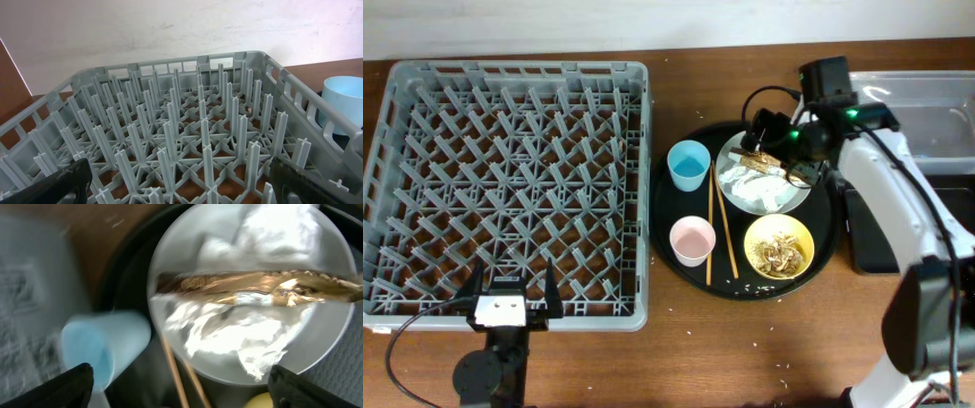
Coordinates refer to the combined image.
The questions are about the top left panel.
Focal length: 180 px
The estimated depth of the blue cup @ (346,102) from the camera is 28.2 cm.
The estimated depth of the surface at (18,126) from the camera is 31.6 cm.
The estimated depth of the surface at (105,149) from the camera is 29.5 cm.
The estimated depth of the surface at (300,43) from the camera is 57.6 cm.
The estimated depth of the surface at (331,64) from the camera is 58.3 cm.
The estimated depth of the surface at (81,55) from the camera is 59.5 cm.
